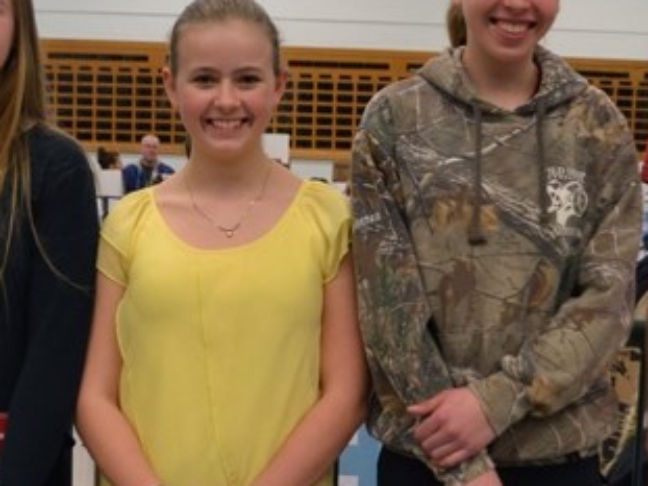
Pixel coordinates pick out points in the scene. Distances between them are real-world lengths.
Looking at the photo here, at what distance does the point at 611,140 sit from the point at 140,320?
0.68 meters

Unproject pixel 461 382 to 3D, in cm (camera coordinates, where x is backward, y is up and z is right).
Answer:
(-166, -18, 18)

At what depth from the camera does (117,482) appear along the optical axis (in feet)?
5.61

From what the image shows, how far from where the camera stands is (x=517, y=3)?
1.69m

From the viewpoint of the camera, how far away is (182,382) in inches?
67.9

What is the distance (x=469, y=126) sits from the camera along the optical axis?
67.7 inches

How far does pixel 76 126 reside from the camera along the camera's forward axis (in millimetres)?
14562

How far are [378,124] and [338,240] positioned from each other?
0.17 metres

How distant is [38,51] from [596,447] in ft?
3.14

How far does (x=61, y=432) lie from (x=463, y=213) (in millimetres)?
622

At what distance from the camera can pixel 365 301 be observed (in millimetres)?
1698

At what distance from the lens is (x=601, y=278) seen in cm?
169

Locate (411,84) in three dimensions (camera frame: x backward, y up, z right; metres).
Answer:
(-1.76, 0.22, 0.12)

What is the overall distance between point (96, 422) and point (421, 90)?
630 millimetres

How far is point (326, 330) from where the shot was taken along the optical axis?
1.77 meters

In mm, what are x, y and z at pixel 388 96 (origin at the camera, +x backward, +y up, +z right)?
(-1757, 199, 89)

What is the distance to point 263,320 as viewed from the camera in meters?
1.71
